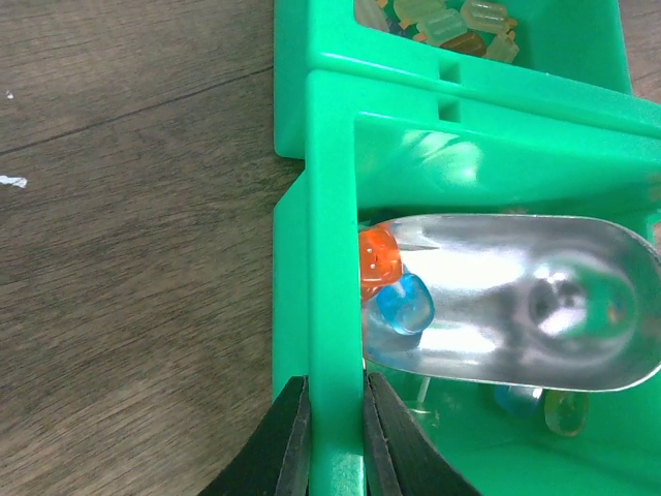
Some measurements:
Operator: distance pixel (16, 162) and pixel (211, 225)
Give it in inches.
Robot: 2.5 inches
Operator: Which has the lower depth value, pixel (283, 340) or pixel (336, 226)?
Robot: Pixel (336, 226)
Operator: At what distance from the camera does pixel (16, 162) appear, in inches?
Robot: 5.1 inches
